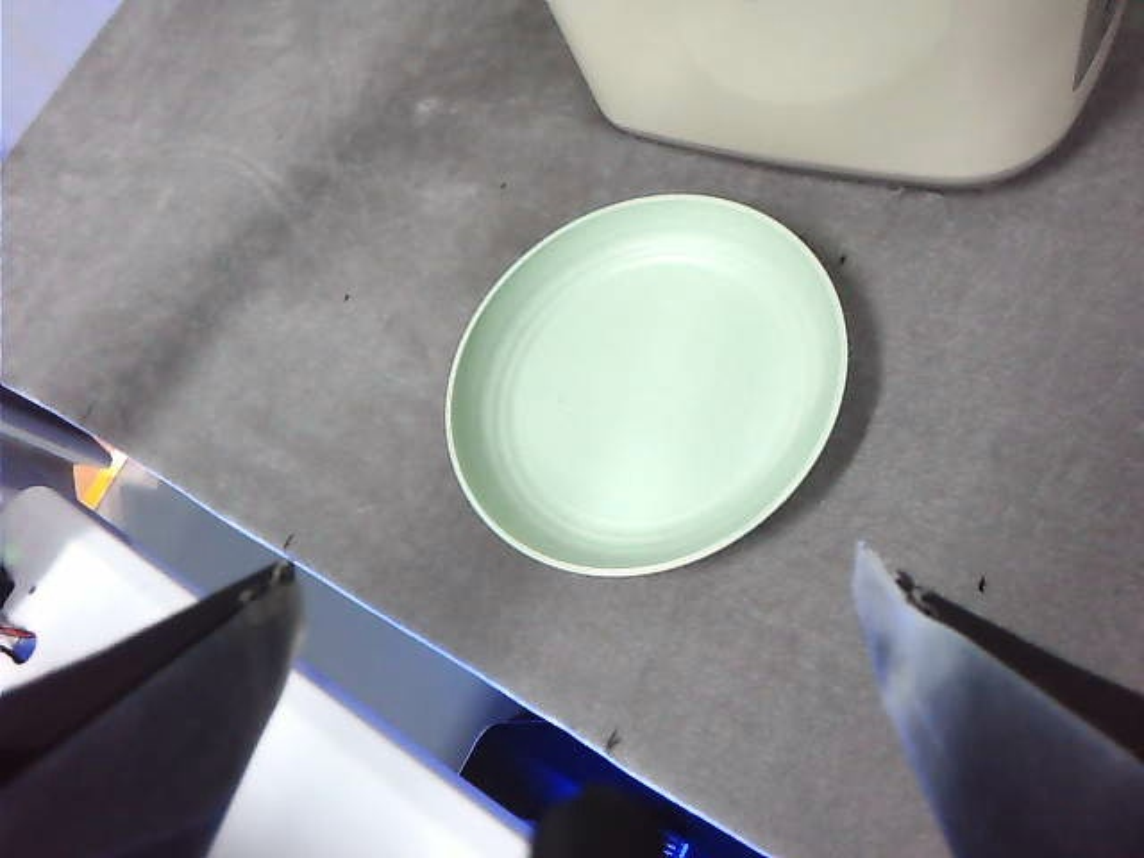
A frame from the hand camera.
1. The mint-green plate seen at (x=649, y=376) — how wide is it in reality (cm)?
19
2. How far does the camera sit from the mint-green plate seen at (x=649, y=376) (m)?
0.40
